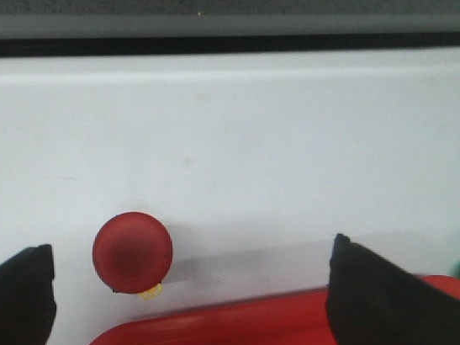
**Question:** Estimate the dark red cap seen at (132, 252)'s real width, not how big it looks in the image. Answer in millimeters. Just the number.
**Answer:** 38

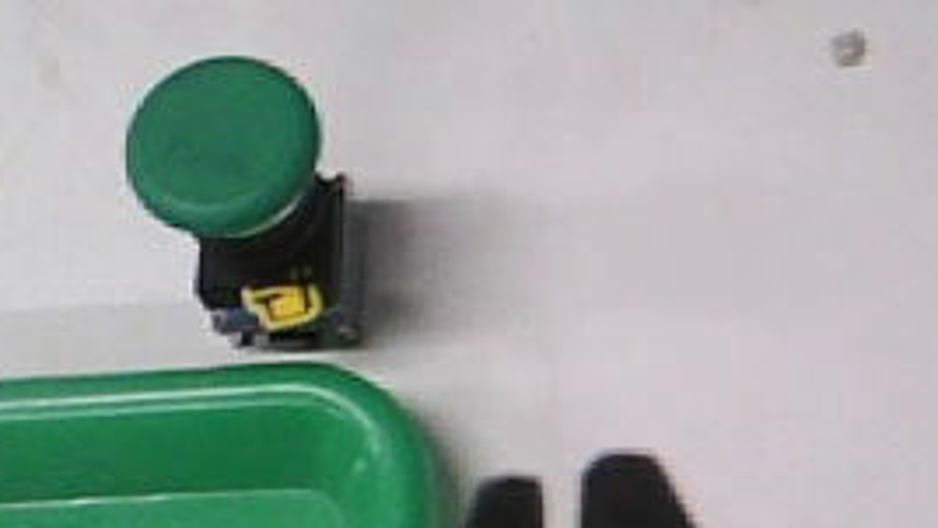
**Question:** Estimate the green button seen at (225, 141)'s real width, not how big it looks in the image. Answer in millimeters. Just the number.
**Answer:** 36

